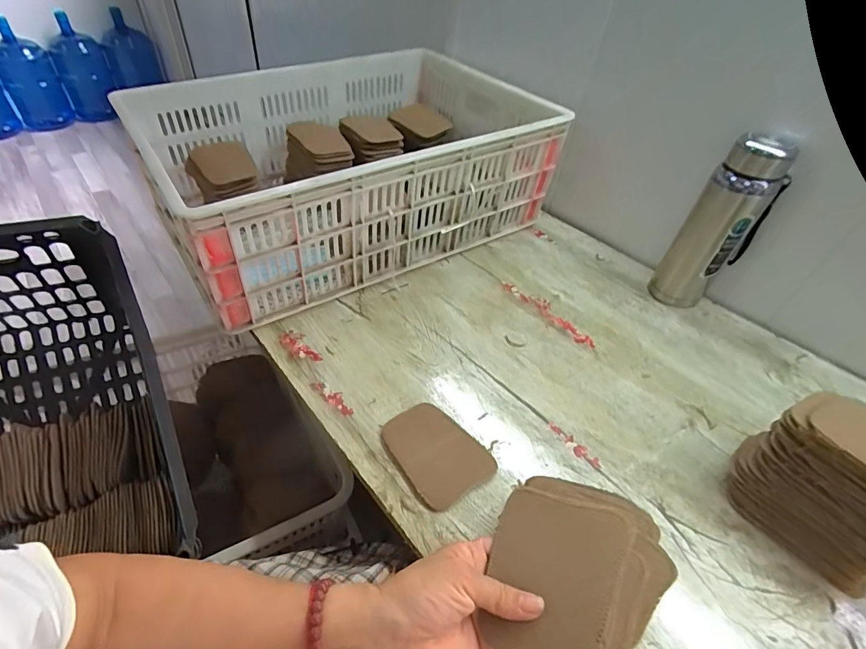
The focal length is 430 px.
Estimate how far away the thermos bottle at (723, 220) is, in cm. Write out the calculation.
Edge pixels: (779, 136), (666, 305)
Actual size: about 27.5 cm
Size in the image = sqrt((779 - 666)^2 + (305 - 136)^2) = 203 px
Distance from the camera = focal length * actual size / size in the image = 430 * 27.5 / 203 = 58.3 cm
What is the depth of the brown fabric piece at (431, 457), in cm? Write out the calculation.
Edge pixels: (408, 409), (466, 494)
Actual size: about 11.4 cm
Size in the image = sqrt((466 - 408)^2 + (494 - 409)^2) = 103 px
Distance from the camera = focal length * actual size / size in the image = 430 * 11.4 / 103 = 47.6 cm
